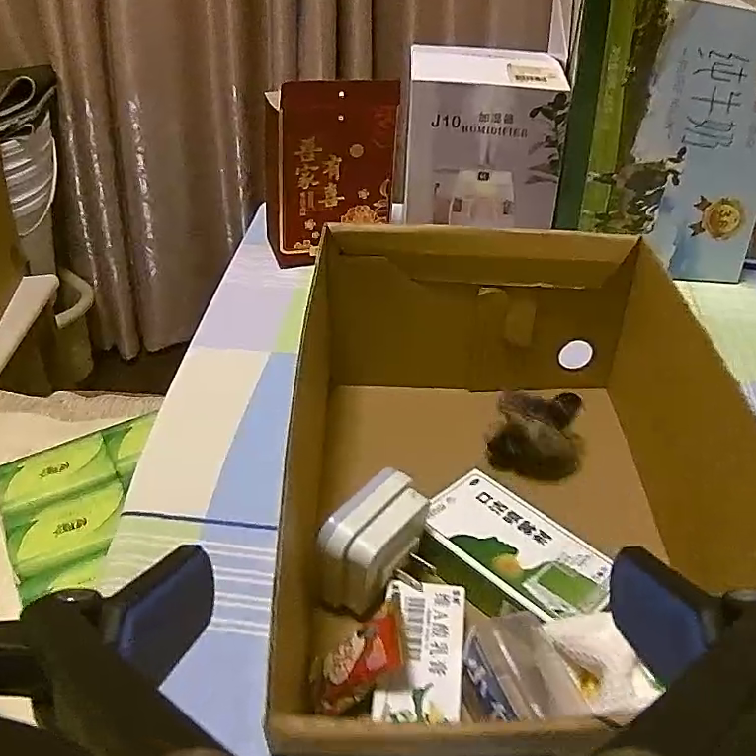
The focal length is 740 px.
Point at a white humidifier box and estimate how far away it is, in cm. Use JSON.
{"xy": [486, 147], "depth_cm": 61.1}
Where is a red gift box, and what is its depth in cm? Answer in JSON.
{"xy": [335, 187], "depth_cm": 63.8}
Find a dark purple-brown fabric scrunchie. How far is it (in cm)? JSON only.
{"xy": [535, 435], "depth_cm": 46.8}
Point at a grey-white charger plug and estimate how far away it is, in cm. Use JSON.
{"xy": [374, 537], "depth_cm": 34.8}
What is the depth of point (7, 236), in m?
1.23
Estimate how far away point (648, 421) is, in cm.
45.9
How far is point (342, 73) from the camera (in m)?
1.46
